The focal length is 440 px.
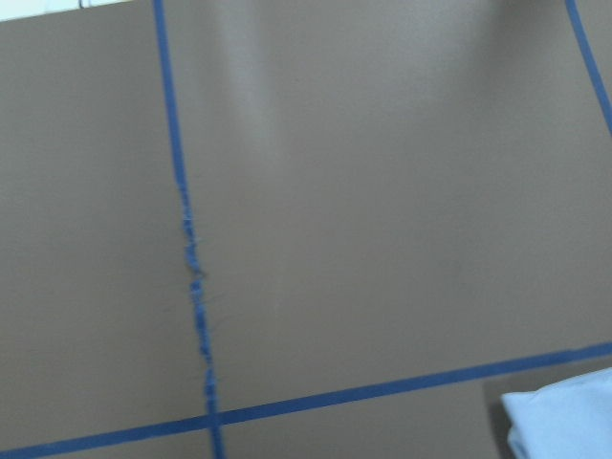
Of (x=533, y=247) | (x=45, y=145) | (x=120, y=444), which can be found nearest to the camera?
(x=120, y=444)

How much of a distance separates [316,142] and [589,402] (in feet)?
0.990

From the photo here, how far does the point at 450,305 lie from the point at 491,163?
0.426ft

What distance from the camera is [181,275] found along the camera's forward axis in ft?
1.209

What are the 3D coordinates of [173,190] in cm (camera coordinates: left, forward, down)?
(11.5, 38.4, -3.6)

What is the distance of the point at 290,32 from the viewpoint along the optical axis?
41.5 cm

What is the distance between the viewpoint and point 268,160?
0.389 meters

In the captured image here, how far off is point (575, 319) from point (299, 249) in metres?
0.229

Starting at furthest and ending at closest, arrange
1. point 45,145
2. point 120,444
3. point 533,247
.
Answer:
point 45,145
point 533,247
point 120,444

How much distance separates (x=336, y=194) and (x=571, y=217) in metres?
0.199

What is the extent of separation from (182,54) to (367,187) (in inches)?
8.34

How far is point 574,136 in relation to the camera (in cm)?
39.1

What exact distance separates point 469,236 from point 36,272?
36.3 centimetres

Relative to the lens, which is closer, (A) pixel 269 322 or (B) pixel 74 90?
(A) pixel 269 322

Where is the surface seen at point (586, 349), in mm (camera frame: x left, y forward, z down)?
(-223, 352, 93)

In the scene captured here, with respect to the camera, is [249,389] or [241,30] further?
[241,30]

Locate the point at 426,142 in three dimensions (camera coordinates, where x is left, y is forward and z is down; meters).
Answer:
(-0.106, 0.391, -0.079)

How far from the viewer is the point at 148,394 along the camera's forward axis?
35.1cm

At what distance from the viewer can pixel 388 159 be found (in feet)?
1.273

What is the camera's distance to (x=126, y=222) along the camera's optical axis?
0.379m

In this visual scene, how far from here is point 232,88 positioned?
404 millimetres

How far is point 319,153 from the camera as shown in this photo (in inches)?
15.35
